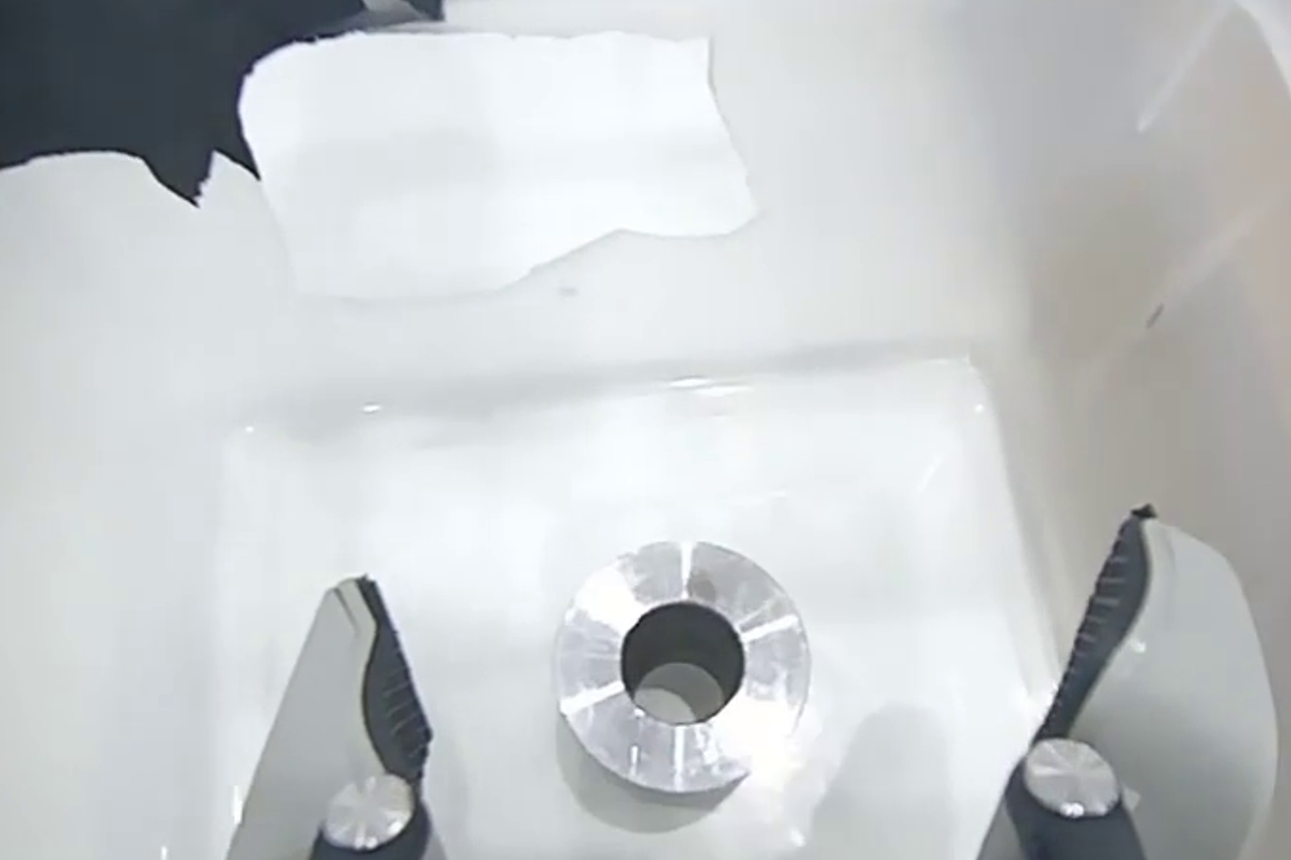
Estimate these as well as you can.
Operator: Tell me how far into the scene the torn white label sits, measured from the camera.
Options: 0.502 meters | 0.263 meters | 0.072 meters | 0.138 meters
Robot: 0.138 meters
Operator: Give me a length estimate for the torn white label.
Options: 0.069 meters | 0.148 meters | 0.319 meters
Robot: 0.069 meters
